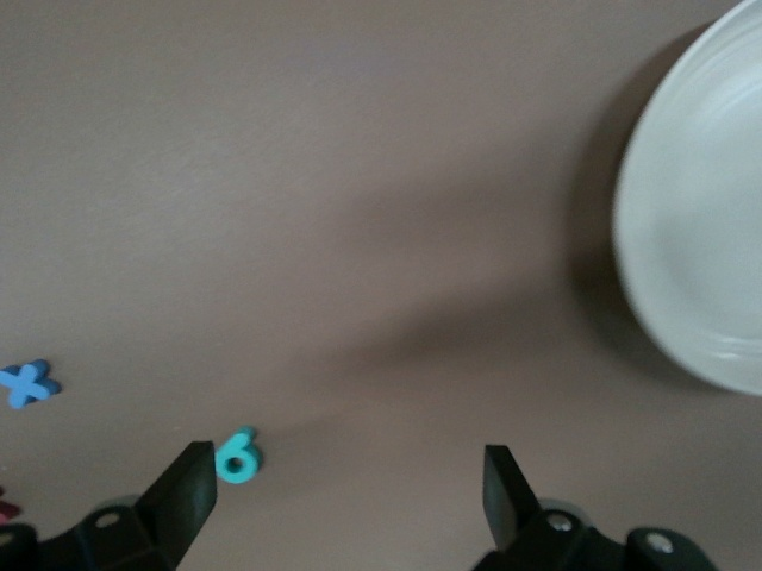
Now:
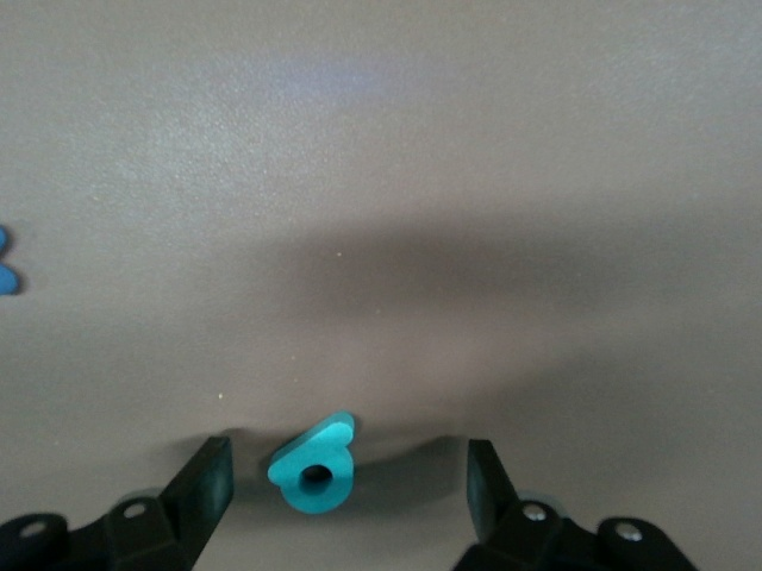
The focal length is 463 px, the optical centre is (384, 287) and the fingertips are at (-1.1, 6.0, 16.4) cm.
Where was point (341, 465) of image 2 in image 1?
[247, 456]
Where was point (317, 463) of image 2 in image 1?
[234, 456]
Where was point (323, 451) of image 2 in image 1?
[235, 450]
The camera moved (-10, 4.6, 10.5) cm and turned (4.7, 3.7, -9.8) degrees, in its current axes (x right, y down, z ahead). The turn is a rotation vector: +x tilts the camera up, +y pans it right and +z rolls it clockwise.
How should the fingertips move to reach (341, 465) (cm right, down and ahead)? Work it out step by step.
Same point in image 1: (247, 456)
Lens distortion: small
Corrected for the turn = (247, 456) rotated by (-4.7, -3.7, 9.8) degrees = (177, 475)
Disparity in x = 177 − 341 = -164 px
Pixels from centre = 177 − 384 = -207 px
Depth = (focal length × move right − pixels from centre × move ahead) ÷ disparity = (463 × (-10) − (-207) × 10.5) ÷ (-164) = (-4630 − (-2173.5)) ÷ (-164) = -2456.5 ÷ (-164) = 15.0 cm
Right of the camera = (x − centre x) × depth ÷ focal length = (341 − 384) × 15.0 ÷ 463 = -1.4 cm
Down from the camera = (y − centre y) × depth ÷ focal length = (465 − 287) × 15.0 ÷ 463 = 5.8 cm
Offset = (right, down, depth) − fingertips = (-1.4, 5.8, 15.0) − (-1.1, 6.0, 16.4) = (-0.3, -0.2, -1.4) cm
Would the fingertips close on that exact spot? yes
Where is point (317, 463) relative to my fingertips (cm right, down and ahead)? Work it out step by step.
Same point in image 1: (234, 456)
Lens distortion: small
Corrected for the turn = (234, 456) rotated by (-4.7, -3.7, 9.8) degrees = (163, 473)
Disparity in x = 163 − 317 = -154 px
Pixels from centre = 163 − 384 = -221 px
Depth = (focal length × move right − pixels from centre × move ahead) ÷ disparity = (463 × (-10) − (-221) × 10.5) ÷ (-154) = (-4630 − (-2320.5)) ÷ (-154) = -2309.5 ÷ (-154) = 15.0 cm
Right of the camera = (x − centre x) × depth ÷ focal length = (317 − 384) × 15.0 ÷ 463 = -2.2 cm
Down from the camera = (y − centre y) × depth ÷ focal length = (463 − 287) × 15.0 ÷ 463 = 5.7 cm
Offset = (right, down, depth) − fingertips = (-2.2, 5.7, 15.0) − (-1.1, 6.0, 16.4) = (-1.1, -0.3, -1.4) cm
Would the fingertips close on that exact spot? yes
